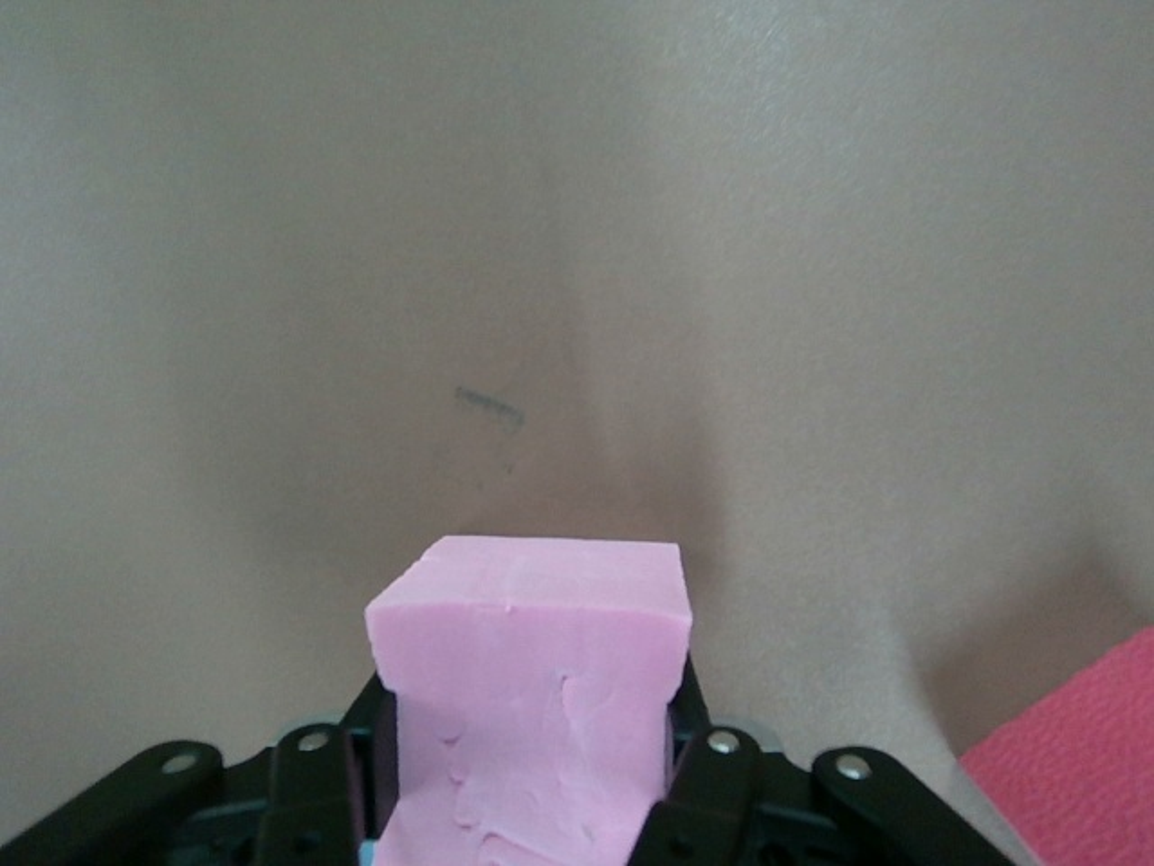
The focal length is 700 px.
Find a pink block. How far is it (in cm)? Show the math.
Pixel: (531, 654)
Opposite edges: (399, 700), (668, 700)
Span in pixels = 668 - 399 = 269 px
Actual span: about 5.1 cm
Distance = focal length * actual span / span in pixels = 700 * 5.1 / 269 = 13.3 cm
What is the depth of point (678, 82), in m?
0.178
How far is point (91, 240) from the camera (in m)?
0.196
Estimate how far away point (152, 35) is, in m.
0.192
